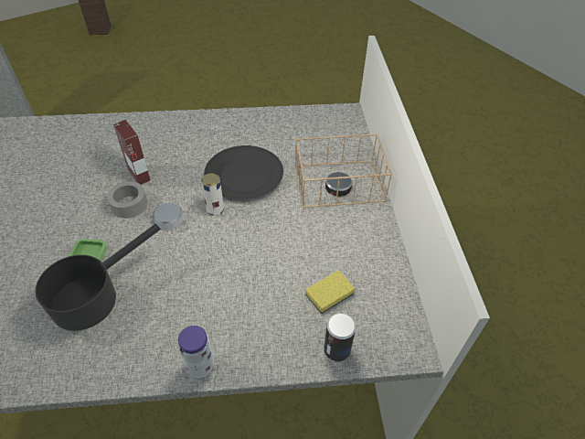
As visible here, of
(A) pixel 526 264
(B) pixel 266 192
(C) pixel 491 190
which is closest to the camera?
(B) pixel 266 192

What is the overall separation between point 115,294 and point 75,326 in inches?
5.04

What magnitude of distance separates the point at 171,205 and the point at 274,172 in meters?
0.35

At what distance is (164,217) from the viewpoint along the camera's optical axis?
141.4 centimetres

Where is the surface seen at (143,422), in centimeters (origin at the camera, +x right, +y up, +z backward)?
(-55.3, -75.3, -178.7)

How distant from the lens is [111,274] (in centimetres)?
131.8

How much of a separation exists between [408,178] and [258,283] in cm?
50.5

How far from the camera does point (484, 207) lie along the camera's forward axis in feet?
8.34

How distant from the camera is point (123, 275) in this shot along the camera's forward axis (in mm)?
1316

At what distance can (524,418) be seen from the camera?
5.960ft

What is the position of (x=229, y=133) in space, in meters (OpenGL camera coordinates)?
(-0.226, 0.312, -1.733)

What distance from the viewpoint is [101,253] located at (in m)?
1.34

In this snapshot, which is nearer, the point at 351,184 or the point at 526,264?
the point at 351,184

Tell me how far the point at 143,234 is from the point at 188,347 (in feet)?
1.22

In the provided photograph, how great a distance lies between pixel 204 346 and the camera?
104.1 centimetres

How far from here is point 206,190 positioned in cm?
138.5

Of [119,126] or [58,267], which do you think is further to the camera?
[119,126]
